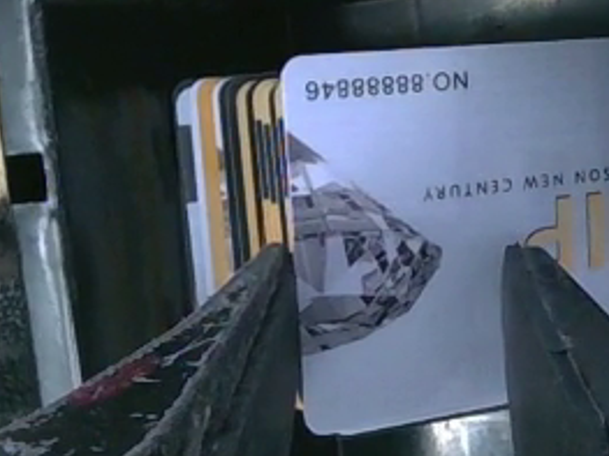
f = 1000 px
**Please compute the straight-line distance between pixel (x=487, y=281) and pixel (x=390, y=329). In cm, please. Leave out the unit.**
1.5

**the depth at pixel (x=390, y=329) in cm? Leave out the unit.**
14.4

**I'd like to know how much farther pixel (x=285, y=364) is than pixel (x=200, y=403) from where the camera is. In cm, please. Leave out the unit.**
3.5

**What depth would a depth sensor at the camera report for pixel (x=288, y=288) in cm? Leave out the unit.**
13.0

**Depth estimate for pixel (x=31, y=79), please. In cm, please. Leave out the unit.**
14.1

